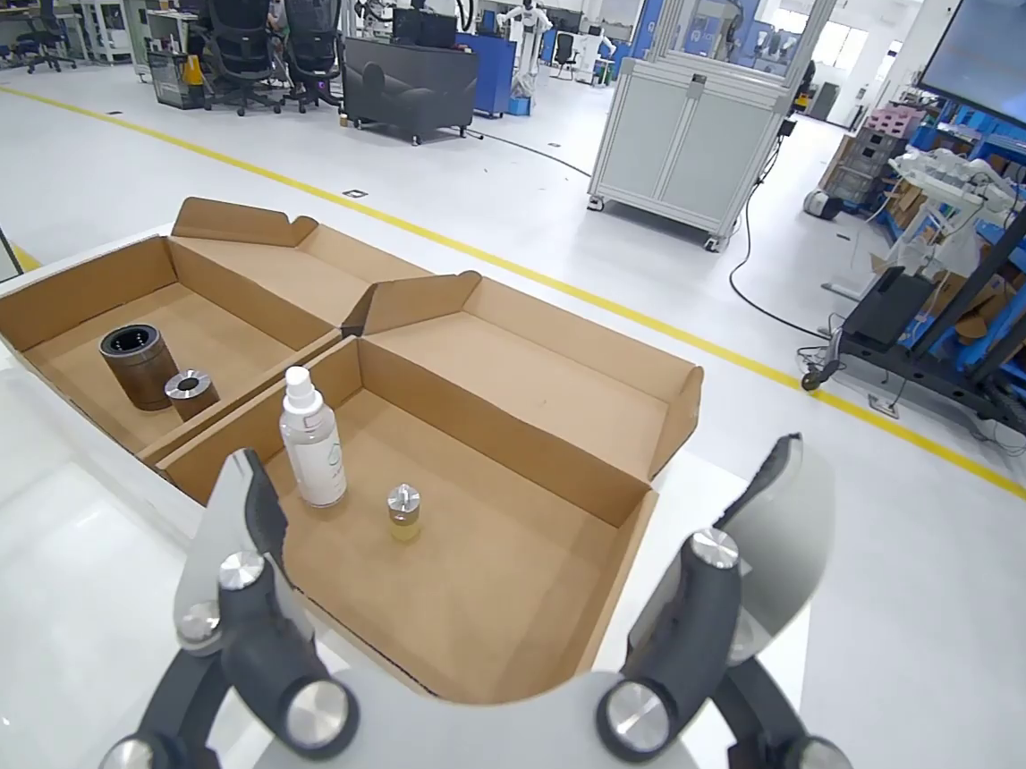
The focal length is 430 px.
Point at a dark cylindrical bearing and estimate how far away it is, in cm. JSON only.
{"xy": [133, 367], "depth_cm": 38.4}
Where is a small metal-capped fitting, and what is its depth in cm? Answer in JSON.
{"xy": [402, 509], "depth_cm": 33.7}
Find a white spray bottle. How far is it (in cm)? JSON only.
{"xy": [313, 444], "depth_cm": 31.9}
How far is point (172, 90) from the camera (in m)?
3.015
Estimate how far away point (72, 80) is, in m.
3.451
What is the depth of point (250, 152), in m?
2.522
